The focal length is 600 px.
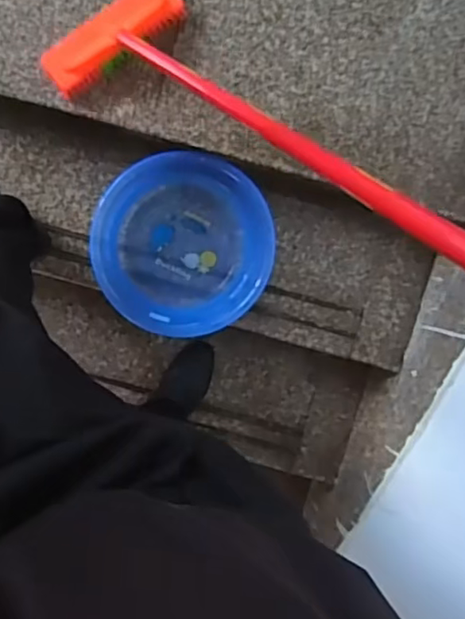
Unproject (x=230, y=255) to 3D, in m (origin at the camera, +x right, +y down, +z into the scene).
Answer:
(-0.011, -0.104, 1.152)

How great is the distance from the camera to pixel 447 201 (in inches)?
42.22

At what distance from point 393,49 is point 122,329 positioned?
0.736 metres

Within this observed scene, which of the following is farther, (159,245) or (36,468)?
(159,245)

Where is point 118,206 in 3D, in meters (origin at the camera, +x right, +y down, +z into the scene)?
(-0.213, -0.188, 1.065)

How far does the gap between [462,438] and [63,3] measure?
96.7 cm

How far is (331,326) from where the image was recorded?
1207 millimetres

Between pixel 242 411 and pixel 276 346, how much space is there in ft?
0.524

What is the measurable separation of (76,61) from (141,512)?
736mm

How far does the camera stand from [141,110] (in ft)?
3.229

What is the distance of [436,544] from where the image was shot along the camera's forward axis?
1074 mm

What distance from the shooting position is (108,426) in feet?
1.735

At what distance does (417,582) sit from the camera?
1096 mm

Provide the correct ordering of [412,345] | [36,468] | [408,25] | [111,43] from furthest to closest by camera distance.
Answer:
[412,345], [408,25], [111,43], [36,468]

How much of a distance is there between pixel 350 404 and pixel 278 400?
0.152 metres

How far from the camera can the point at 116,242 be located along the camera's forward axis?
43.13 inches

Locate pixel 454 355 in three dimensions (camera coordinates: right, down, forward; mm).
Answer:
(358, 75, 1067)

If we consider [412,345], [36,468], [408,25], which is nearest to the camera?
[36,468]

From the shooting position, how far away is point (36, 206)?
1097 millimetres

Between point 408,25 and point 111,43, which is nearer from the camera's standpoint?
point 111,43

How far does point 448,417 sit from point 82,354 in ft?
2.341

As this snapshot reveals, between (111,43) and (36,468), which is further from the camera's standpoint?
(111,43)

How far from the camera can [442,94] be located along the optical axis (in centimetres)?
104.7
